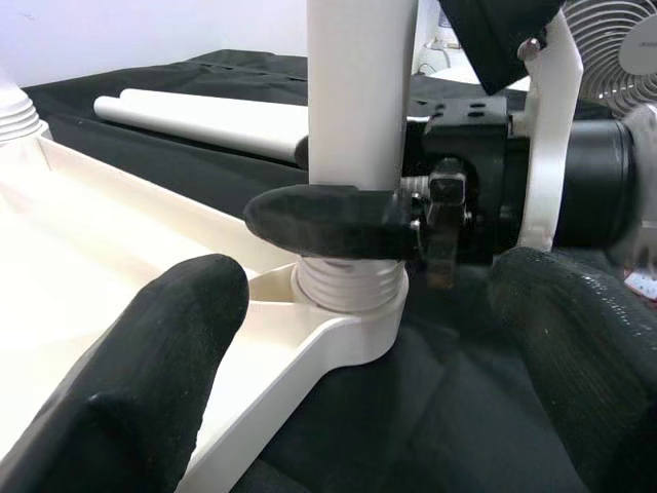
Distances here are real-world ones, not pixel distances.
Q1. How far do you reckon the spot at [538, 83] is from the spot at [188, 394]?
A1. Around 12.1 centimetres.

Q2. From the camera, how far is the spot at [20, 123]?
A2. Around 28.7 centimetres.

Q3. I'm wondering how far the spot at [369, 40] is from the spot at [593, 362].
A3. Around 10.8 centimetres.

Q4. camera to the spot at [369, 40] distance pls
A4. Around 13.0 centimetres.

Q5. distance camera the spot at [593, 362]
A5. Around 6.6 centimetres.

Q6. So how far away from us is the spot at [504, 40] in this picture?
A6. Around 11.6 centimetres.

